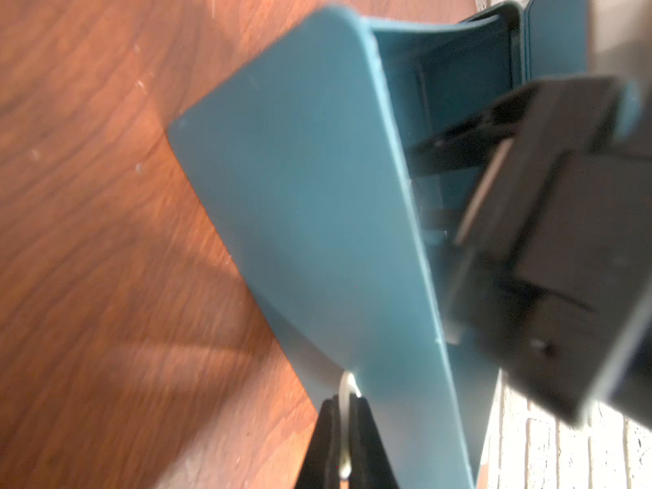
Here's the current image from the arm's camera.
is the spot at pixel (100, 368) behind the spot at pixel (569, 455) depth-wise no
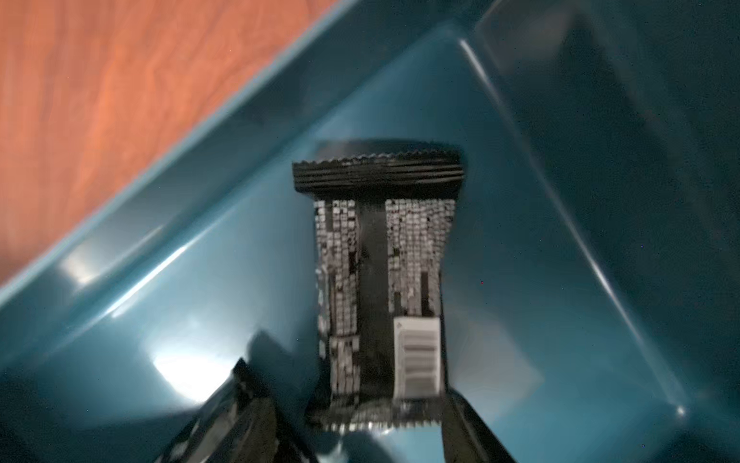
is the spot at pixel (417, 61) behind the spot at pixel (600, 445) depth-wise no
